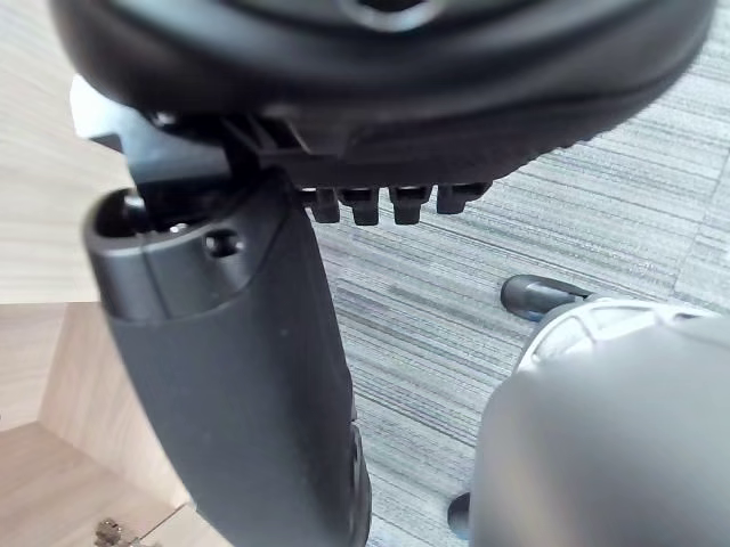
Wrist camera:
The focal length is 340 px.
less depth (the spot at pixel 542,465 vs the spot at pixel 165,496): The spot at pixel 542,465.
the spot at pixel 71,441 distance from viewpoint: 64.0 centimeters.
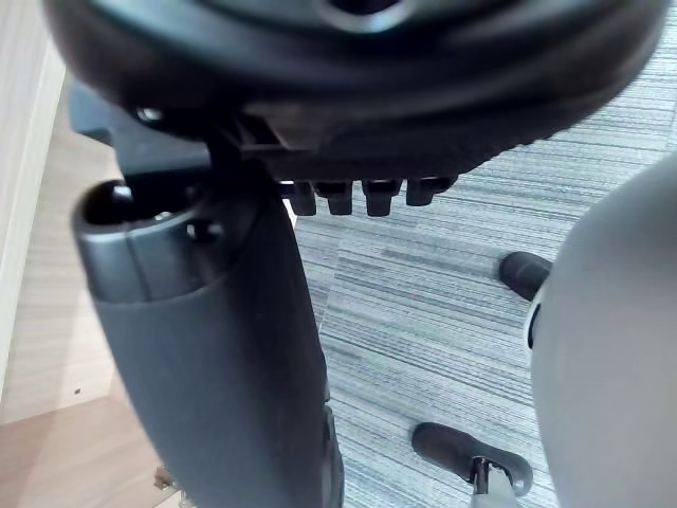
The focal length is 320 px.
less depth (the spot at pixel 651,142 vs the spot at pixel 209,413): The spot at pixel 209,413.
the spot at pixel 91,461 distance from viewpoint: 55.6 centimeters.
